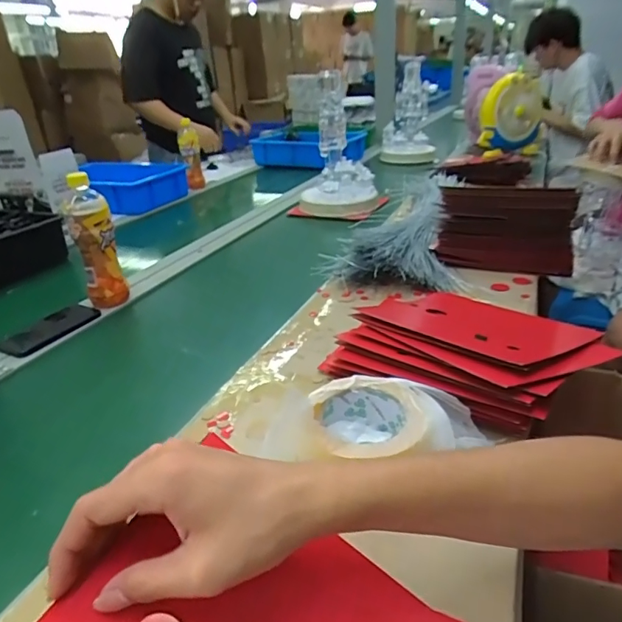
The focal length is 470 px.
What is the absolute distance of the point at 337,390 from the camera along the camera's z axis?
457 millimetres

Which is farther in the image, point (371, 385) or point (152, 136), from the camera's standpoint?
point (152, 136)

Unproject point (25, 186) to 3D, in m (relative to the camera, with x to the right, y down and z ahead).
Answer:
(-0.670, -0.293, 1.101)

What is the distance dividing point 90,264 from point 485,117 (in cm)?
150.3

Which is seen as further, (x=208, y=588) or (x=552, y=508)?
(x=552, y=508)

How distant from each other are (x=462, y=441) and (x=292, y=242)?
0.911 metres

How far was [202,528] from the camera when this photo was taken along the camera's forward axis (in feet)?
0.719

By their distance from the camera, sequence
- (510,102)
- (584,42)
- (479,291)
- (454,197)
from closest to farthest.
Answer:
(479,291) < (454,197) < (510,102) < (584,42)

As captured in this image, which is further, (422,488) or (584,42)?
(584,42)

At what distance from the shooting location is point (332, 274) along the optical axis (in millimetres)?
824

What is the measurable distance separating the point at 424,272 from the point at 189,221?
1010mm

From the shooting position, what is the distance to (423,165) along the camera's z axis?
1.858 m

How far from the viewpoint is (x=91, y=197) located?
76.3cm

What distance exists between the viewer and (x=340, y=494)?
0.806ft

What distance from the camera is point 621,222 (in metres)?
1.239

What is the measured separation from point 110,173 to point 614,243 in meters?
1.454

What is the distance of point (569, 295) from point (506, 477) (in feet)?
3.983

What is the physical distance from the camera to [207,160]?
2161mm

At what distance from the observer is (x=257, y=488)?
0.232m

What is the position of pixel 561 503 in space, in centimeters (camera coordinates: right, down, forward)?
(14.9, 11.4, 27.9)

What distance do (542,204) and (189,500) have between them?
751 mm

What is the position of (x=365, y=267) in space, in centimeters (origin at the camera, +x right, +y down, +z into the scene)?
(9.1, -7.2, 78.1)

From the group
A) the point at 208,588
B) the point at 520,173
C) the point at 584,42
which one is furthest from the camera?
the point at 584,42
